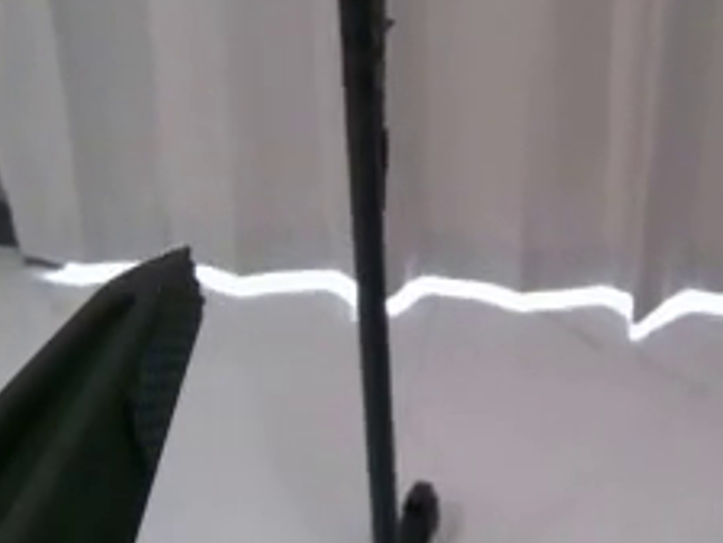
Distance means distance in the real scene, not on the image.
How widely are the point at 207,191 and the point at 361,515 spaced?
2.132 ft

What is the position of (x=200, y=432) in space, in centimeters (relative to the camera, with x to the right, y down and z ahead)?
(-18.7, 19.7, 129.6)

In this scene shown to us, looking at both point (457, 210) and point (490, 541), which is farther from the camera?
point (457, 210)

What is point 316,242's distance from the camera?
63.11 inches

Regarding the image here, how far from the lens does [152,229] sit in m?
1.675

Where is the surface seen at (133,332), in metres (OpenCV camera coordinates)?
(-0.041, 0.012, 0.199)

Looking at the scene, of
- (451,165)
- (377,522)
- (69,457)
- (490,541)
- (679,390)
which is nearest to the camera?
(69,457)

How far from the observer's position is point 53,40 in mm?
1538

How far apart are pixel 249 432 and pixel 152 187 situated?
0.512 meters

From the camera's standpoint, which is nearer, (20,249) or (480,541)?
(480,541)

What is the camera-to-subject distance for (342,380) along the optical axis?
4.556 ft

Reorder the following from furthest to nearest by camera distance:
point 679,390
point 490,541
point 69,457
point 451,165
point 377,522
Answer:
point 451,165
point 679,390
point 490,541
point 377,522
point 69,457

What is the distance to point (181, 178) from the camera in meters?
1.622

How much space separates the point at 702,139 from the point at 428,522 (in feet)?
2.307

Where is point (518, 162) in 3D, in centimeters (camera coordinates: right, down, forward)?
(23.2, -15.6, 149.8)

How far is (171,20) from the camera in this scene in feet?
4.970

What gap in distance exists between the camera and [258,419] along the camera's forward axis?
4.318ft

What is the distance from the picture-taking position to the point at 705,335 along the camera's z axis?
4.798 feet

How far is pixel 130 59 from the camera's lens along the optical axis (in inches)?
61.53

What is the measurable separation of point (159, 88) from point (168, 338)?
140.9 cm

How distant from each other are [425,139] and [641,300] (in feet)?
1.286

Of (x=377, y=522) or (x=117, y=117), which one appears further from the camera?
(x=117, y=117)

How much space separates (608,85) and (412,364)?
47.5 centimetres
